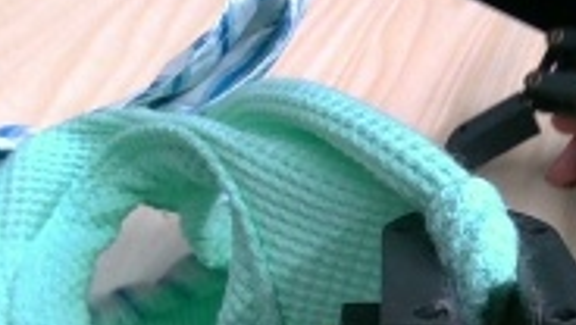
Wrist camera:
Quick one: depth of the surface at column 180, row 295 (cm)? 22
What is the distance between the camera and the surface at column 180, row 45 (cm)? 32
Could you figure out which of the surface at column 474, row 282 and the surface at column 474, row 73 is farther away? surface at column 474, row 73
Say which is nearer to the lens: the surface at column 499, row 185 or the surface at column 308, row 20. surface at column 499, row 185
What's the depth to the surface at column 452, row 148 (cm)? 28
